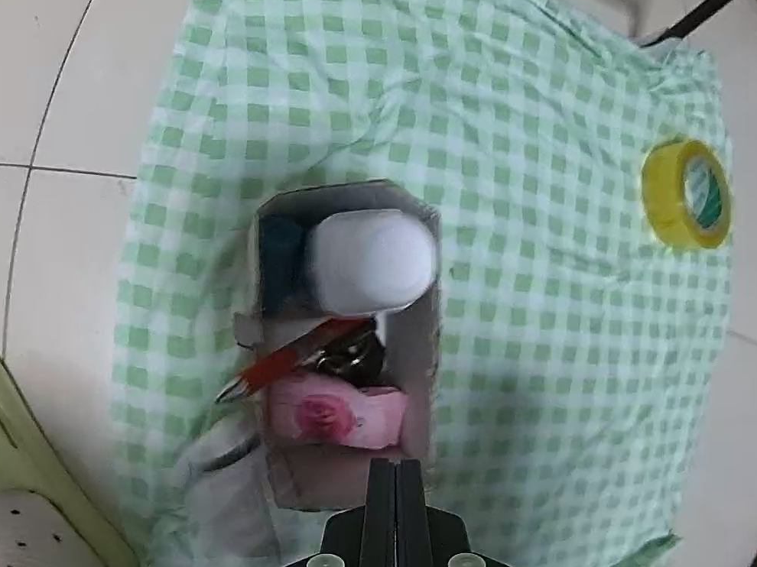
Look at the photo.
Keeping the green slipper located at 12,469 where it is, which way must the white bottle located at 375,263 be moved to reach it, right or left?
Left
Is the white bottle located at 375,263 too wide relative to a 10 cm gripper opening?
No
To get to the green checked cloth located at 547,370, must the green slipper located at 12,469 move right or left in the picture?
Right
compared to the green checked cloth located at 547,370, is the white bottle located at 375,263 farther from or closer to the camera?
Closer
To end up at the green slipper located at 12,469, does the green checked cloth located at 547,370 have to move farther from the camera or closer to it?
Closer
Assuming the green slipper located at 12,469 stays put, should the white bottle located at 375,263 be carried down or up in the picture to reach it?
Down
